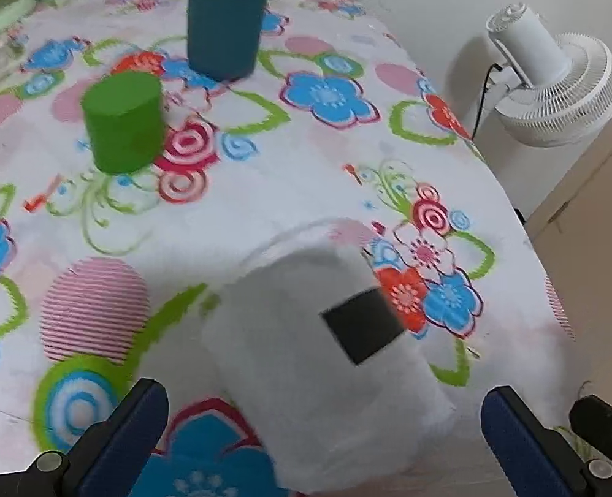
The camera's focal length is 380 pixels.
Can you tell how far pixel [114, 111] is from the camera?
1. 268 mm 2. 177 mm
2.
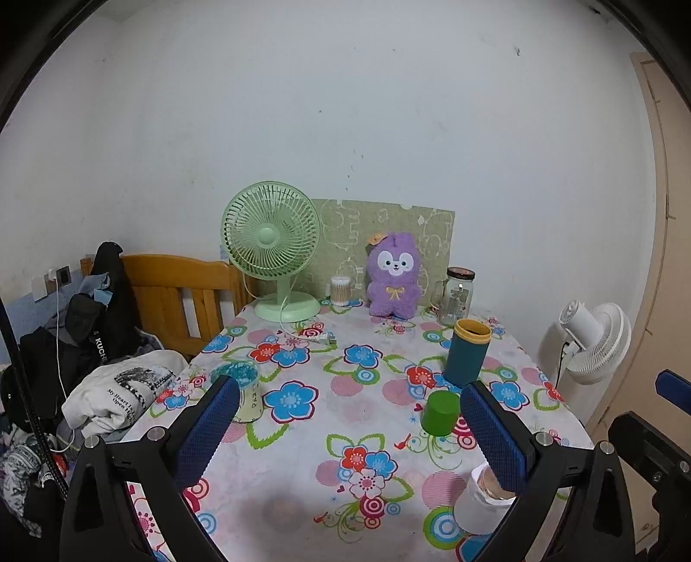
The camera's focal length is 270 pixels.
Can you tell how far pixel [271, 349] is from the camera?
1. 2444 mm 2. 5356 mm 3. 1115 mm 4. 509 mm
4.
